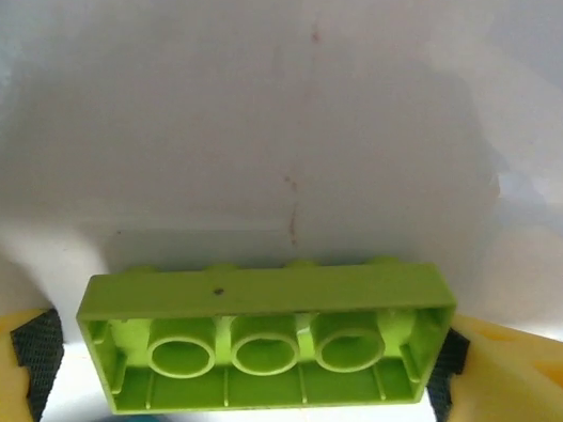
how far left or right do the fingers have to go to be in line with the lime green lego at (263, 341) 0.005 m right
